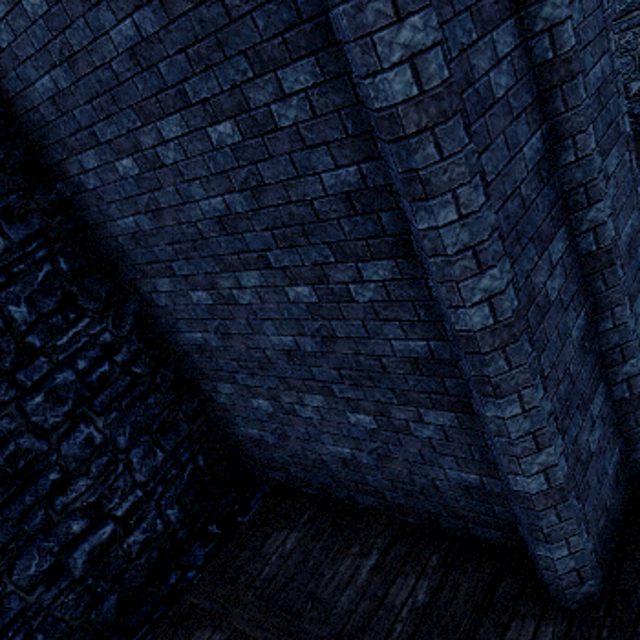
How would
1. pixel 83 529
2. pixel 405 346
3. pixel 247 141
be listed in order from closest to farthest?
pixel 247 141
pixel 405 346
pixel 83 529

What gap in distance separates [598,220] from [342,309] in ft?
6.94

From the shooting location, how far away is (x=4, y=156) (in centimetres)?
619

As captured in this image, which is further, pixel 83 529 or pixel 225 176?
pixel 83 529

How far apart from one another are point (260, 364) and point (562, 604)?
357 cm

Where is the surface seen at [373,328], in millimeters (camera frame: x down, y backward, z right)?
(66, -4903, 444)

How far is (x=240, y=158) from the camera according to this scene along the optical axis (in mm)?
4614

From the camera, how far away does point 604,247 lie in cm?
462

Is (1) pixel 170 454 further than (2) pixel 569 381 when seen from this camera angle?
Yes

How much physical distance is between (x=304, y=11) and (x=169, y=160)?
2073 millimetres

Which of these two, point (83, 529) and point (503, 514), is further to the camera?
point (83, 529)

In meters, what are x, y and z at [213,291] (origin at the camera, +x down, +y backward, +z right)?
(-0.29, -6.00, -1.11)

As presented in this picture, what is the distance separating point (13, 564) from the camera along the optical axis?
19.4 feet

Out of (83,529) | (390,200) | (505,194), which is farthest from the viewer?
(83,529)

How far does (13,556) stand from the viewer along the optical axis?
594 centimetres

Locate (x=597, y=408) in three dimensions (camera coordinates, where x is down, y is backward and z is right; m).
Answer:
(0.74, -4.94, 2.31)

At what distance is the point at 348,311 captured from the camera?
16.3 feet

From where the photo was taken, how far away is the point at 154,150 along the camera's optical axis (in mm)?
5184

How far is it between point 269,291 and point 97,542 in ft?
11.7

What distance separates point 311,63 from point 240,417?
4744mm

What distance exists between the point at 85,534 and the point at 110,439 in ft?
3.46

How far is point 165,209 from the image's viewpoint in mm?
5620

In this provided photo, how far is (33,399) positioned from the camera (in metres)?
6.11
